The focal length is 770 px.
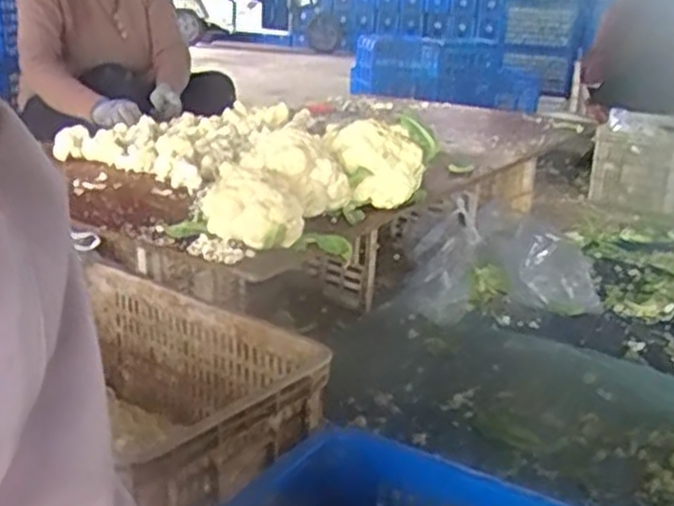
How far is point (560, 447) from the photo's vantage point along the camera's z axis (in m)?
1.378

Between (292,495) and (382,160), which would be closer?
(292,495)

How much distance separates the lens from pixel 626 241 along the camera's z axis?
100.94 inches

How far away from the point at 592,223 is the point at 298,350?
1864mm

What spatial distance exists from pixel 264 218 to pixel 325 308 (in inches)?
32.74

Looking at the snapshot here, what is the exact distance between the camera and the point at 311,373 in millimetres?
1018

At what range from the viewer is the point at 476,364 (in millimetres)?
1662

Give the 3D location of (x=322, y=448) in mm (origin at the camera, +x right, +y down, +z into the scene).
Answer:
(-16, 213, 836)

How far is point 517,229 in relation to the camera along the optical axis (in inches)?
80.80

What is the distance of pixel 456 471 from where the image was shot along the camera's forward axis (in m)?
0.757

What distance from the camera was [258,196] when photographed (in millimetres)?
1162

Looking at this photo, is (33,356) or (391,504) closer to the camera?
(33,356)

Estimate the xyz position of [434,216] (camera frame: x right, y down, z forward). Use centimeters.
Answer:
(29.1, -11.0, 228.8)

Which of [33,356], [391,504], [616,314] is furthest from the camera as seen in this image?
[616,314]

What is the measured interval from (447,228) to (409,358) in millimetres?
603

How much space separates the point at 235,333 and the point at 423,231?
1221mm

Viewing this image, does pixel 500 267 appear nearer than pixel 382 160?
No

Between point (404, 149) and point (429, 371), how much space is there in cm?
49.4

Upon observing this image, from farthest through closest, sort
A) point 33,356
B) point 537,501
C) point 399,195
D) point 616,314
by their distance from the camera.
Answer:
point 616,314 > point 399,195 > point 537,501 > point 33,356

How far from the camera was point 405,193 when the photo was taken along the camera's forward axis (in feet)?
4.722

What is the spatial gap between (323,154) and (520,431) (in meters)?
0.621

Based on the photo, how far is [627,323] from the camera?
188.0 cm

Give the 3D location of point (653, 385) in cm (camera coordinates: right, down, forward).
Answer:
(62.2, 26.1, 150.1)
